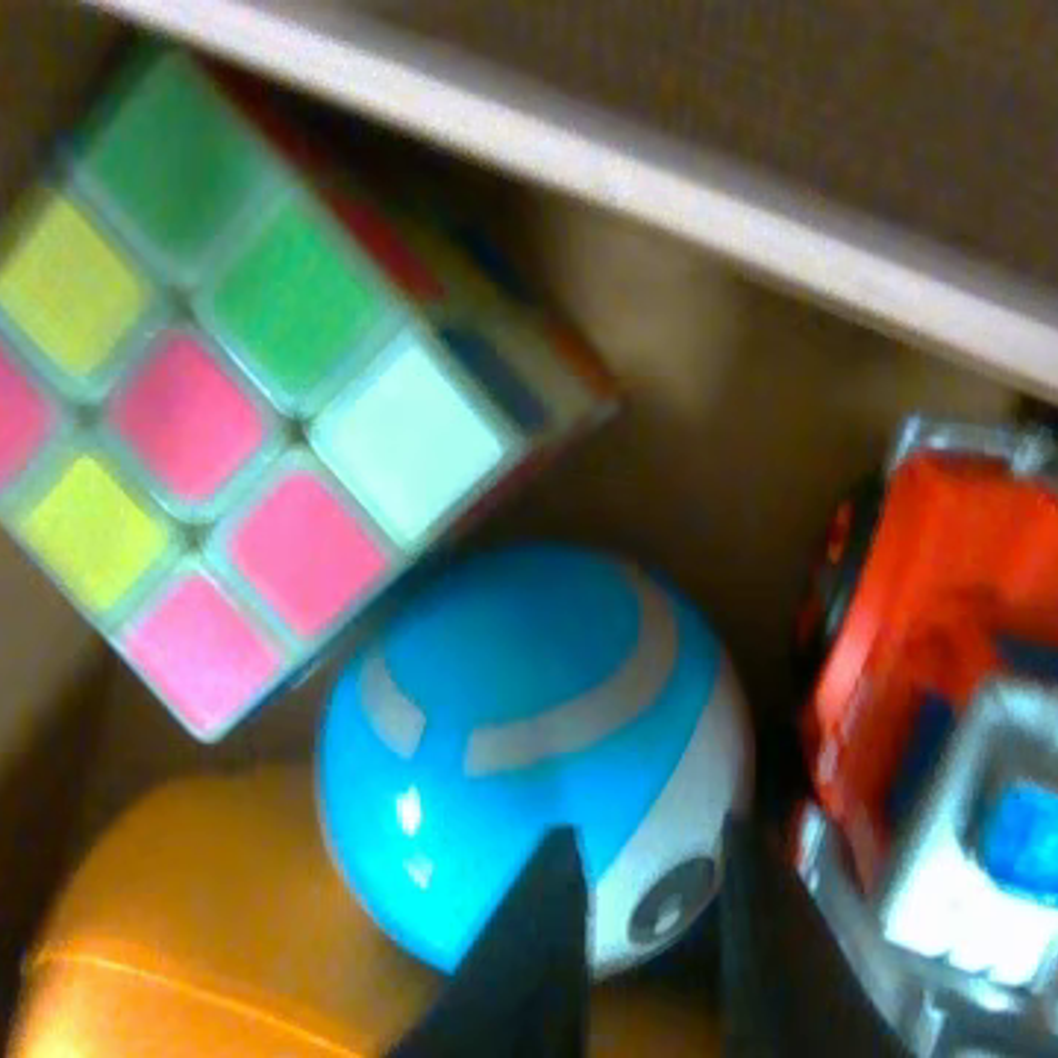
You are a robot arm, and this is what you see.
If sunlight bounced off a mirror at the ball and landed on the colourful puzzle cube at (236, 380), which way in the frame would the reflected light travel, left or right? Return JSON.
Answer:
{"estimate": "left"}
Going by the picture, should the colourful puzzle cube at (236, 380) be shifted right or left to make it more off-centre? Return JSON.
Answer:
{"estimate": "left"}
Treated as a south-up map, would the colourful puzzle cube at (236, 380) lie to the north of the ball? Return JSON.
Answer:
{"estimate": "no"}
